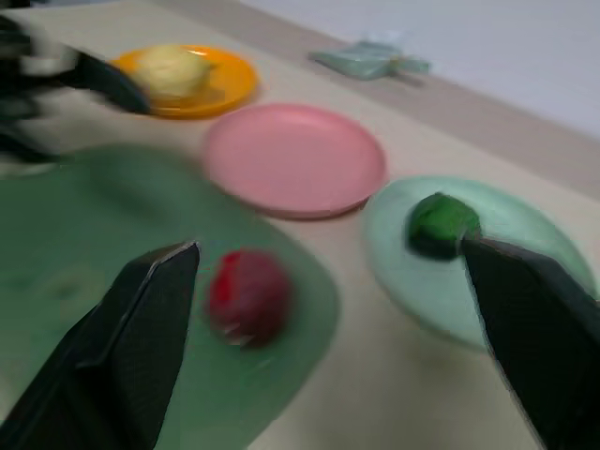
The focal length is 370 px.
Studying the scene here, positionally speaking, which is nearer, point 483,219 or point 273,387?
point 273,387

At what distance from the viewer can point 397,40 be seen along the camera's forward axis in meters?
0.657

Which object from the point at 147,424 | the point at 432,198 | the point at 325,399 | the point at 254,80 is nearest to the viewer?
the point at 147,424

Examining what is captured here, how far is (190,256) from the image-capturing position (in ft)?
0.303

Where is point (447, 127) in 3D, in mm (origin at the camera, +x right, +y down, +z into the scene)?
(207, -132, 505)

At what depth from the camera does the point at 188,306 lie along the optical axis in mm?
89

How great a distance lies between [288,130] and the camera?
0.437m

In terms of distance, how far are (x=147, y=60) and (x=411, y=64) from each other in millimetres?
394

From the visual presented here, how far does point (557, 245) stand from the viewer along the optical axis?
12.76 inches

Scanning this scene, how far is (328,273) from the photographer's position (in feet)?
0.957

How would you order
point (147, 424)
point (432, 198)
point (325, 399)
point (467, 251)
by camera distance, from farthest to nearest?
1. point (432, 198)
2. point (325, 399)
3. point (467, 251)
4. point (147, 424)

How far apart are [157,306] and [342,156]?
0.354 meters

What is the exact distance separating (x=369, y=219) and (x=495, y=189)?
0.490ft

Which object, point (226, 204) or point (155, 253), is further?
point (226, 204)

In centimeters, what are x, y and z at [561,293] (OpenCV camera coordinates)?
(4.7, 1.2, 6.4)

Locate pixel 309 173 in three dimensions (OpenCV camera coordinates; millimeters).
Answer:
(14, -52, 379)

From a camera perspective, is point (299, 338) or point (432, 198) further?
point (432, 198)

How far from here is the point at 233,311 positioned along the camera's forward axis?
213 mm

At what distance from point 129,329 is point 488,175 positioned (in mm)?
449

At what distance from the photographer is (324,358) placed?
242 mm

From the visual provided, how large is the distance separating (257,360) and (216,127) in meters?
0.267

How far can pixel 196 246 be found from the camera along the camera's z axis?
0.097 meters

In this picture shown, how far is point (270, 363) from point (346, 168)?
0.224 meters
